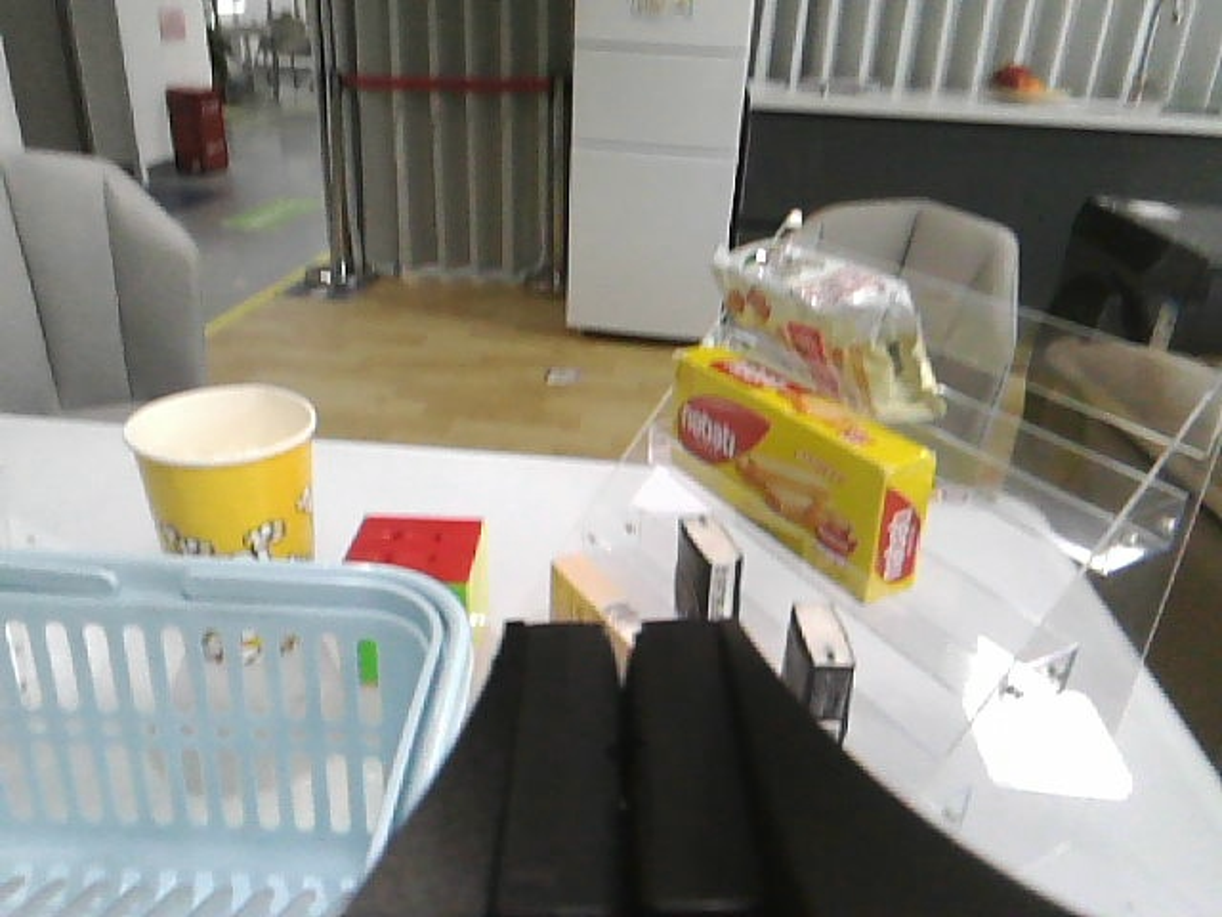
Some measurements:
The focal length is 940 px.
Camera-to-popcorn cup at pixel (x=201, y=495) range?
A) 111 centimeters B) 17 centimeters C) 60 centimeters D) 32 centimeters
C) 60 centimeters
Looking at this picture, how long is the snack bag at pixel (x=833, y=323)?
A) 14 centimeters B) 20 centimeters C) 10 centimeters
A) 14 centimeters
20 centimeters of clearance, enough for the snack bag at pixel (x=833, y=323)?
A) No B) Yes
B) Yes
How wide is the yellow nabati box at pixel (x=833, y=482), for grasping purposes?
A) 4 centimeters B) 9 centimeters
B) 9 centimeters
